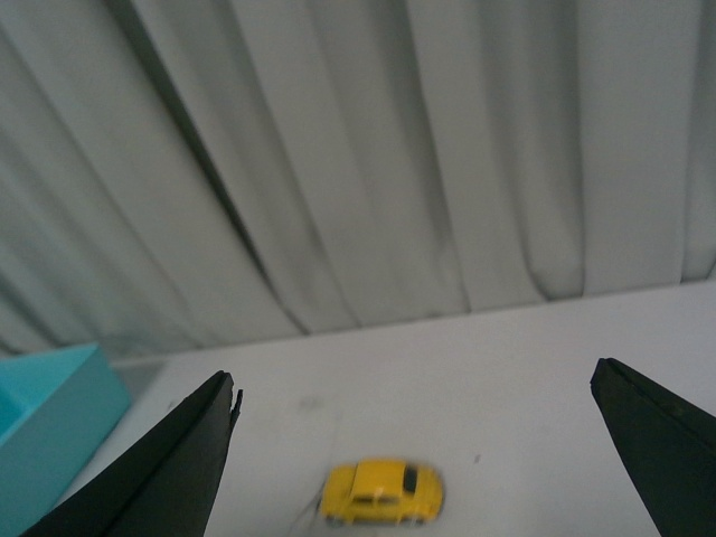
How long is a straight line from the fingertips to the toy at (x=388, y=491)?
Approx. 286 millimetres.
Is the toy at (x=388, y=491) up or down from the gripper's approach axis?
Down.
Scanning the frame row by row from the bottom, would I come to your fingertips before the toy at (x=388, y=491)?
No.
